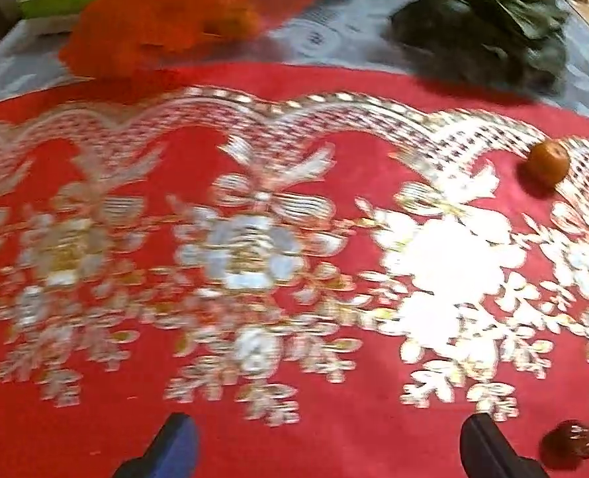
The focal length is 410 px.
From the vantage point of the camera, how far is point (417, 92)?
0.288 m

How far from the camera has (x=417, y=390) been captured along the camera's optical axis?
6.71 inches

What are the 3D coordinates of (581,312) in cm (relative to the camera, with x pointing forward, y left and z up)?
(19.1, -16.7, -3.7)

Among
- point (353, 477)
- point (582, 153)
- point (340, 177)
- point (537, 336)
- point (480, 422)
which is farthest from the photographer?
point (582, 153)

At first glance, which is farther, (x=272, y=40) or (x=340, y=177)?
(x=272, y=40)

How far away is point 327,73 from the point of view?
29.7 cm

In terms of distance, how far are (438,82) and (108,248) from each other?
268 mm

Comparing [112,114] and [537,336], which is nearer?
[537,336]

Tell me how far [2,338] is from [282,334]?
161mm

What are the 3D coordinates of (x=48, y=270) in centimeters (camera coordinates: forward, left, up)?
(20.4, 14.3, -1.2)

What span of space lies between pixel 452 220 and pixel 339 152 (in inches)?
3.15

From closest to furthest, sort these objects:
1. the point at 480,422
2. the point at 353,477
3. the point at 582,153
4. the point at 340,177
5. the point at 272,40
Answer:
the point at 480,422 < the point at 353,477 < the point at 340,177 < the point at 582,153 < the point at 272,40

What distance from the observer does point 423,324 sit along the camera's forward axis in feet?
0.616

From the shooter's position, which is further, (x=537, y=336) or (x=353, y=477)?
(x=537, y=336)

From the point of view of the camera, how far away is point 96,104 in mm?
280

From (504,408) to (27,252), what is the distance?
281 millimetres

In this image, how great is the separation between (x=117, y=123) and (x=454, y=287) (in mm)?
247

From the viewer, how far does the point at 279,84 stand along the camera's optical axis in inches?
11.30

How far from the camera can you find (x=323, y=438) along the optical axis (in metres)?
0.159

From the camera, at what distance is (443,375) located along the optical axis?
0.174 m

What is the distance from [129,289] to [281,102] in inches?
6.38

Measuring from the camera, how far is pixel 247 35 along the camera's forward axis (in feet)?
1.030

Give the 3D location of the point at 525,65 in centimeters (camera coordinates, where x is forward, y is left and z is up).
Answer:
(29.5, -19.6, 16.4)
